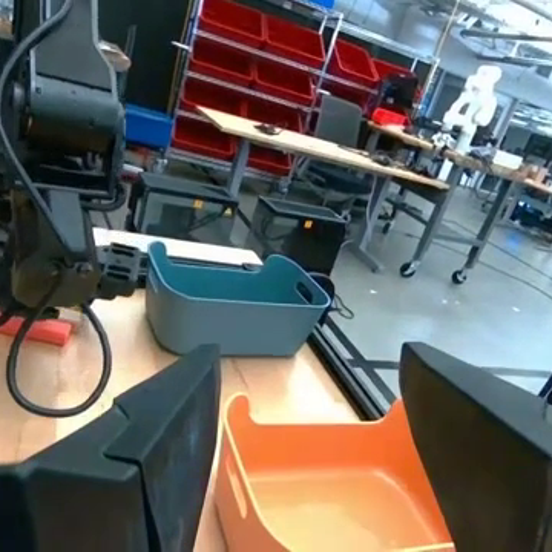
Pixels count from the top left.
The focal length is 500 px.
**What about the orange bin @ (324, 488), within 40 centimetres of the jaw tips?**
Yes

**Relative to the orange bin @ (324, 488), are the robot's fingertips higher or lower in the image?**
Higher

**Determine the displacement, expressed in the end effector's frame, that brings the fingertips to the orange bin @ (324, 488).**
3.9 centimetres right, 25.3 centimetres down, 22.9 centimetres forward

